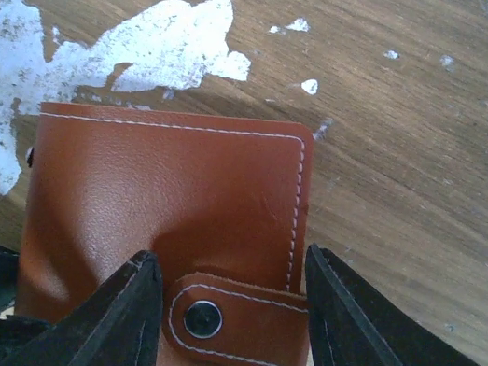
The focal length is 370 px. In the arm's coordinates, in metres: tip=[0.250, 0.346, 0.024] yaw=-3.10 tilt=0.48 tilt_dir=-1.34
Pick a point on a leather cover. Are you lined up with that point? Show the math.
Leather cover: pixel (204, 190)
Spot straight below the gripper: (233, 270)
Gap right in the image ≈ -0.007 m
Gap up in the image ≈ 0.021 m
Image right, in the arm's axes = (cos(yaw), sin(yaw)) = (cos(-3.10), sin(-3.10)) = (-0.999, -0.042)
Image up, in the arm's axes = (-sin(yaw), cos(yaw)) = (0.042, -0.999)
Move = gap right × image right + gap up × image up = -0.007 × (-0.999, -0.042) + 0.021 × (0.042, -0.999) = (0.008, -0.021) m
New position = tip + move = (0.250, 0.346) + (0.008, -0.021) = (0.258, 0.325) m
Length of the move = √(0.008² + (-0.021)²) = 0.022 m
Lined up (within 0.02 m)? 0.022 ≥ 0.02, so no
